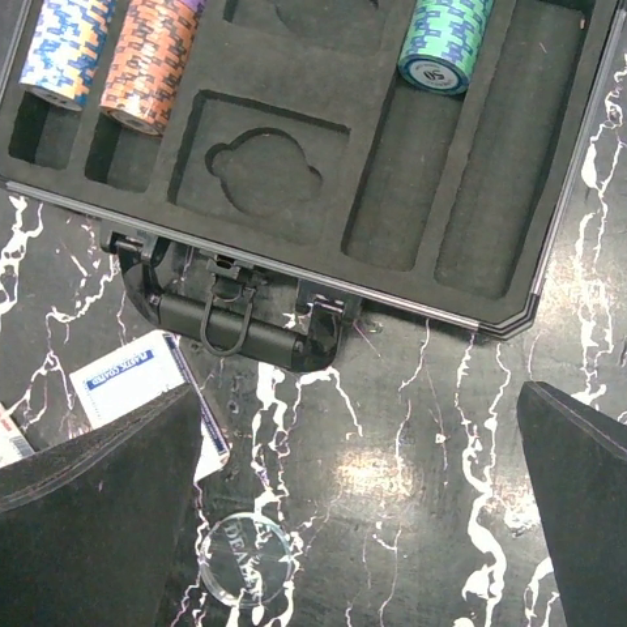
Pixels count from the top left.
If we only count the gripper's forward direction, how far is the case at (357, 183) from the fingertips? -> In the gripper's forward direction, the gap from the tips to the case at (357, 183) measures 168 millimetres.
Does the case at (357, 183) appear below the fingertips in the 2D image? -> No.
